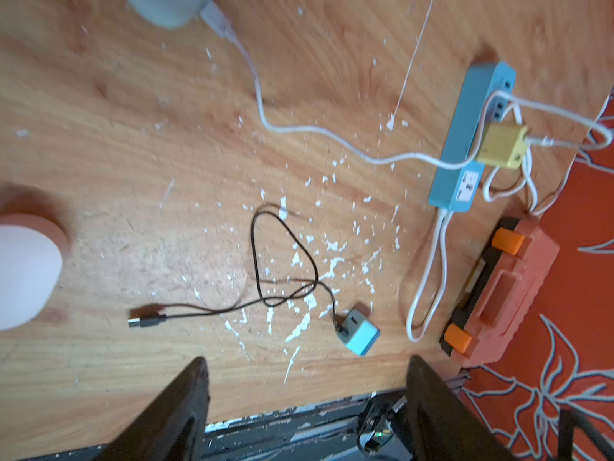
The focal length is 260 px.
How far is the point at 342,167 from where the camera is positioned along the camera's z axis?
0.251 metres

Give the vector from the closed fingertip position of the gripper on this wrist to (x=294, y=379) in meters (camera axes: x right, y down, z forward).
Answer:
(-0.015, 0.126, 0.231)

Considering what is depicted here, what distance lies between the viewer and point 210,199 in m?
0.198

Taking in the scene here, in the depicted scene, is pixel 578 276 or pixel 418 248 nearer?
pixel 418 248

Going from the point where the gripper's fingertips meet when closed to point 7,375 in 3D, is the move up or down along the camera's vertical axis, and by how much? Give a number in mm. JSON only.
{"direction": "down", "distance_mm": 41}

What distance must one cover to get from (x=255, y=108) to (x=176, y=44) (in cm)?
5.9

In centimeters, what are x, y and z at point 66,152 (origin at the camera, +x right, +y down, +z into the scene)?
(-13.9, -4.2, 14.7)

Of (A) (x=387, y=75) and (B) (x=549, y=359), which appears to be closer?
(A) (x=387, y=75)

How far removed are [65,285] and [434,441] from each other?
21.8 cm

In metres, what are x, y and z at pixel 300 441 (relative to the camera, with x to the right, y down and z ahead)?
(-0.010, 0.287, 0.383)

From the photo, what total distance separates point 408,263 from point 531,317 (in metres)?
0.498

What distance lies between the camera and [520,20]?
0.314 metres

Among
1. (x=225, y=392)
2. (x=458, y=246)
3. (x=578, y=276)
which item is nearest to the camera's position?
(x=225, y=392)

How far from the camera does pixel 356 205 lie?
0.279 meters

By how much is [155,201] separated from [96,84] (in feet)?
0.230

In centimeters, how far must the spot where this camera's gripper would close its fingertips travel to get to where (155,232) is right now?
14.9

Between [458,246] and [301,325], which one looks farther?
[458,246]

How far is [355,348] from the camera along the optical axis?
12.77 inches

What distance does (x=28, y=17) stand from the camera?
0.403ft

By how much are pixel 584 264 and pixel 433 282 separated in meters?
0.441

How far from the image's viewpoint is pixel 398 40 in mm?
234

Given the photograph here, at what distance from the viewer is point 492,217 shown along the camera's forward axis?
0.457 metres

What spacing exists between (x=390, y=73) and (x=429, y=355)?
0.489 m

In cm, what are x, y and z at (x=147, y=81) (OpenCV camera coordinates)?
(-9.7, -8.5, 15.4)

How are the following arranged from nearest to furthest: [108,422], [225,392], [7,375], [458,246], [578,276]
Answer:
[7,375], [108,422], [225,392], [458,246], [578,276]

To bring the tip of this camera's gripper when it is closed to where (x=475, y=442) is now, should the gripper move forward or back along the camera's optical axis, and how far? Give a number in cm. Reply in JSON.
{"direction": "back", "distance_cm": 3.5}

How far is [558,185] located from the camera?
1.887ft
